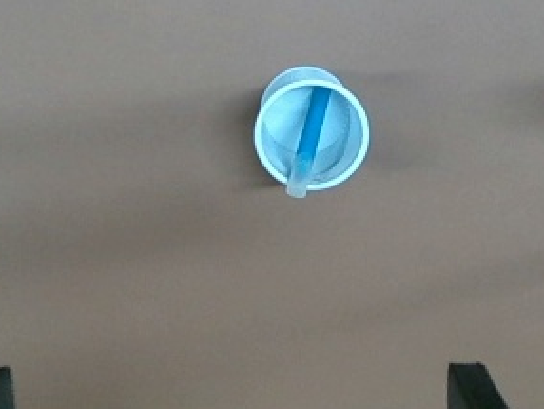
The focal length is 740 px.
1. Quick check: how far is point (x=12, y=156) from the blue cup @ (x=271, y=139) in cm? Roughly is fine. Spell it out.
twenty-five centimetres
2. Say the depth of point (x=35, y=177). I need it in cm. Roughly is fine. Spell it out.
sixty-nine centimetres
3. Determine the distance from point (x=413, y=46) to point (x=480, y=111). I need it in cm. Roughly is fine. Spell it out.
nine centimetres
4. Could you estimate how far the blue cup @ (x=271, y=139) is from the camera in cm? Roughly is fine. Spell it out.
sixty-three centimetres
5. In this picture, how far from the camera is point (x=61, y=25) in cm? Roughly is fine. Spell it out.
sixty-five centimetres
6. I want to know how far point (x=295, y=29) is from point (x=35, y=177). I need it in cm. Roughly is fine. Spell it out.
twenty-eight centimetres
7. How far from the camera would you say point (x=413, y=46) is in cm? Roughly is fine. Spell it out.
sixty-five centimetres
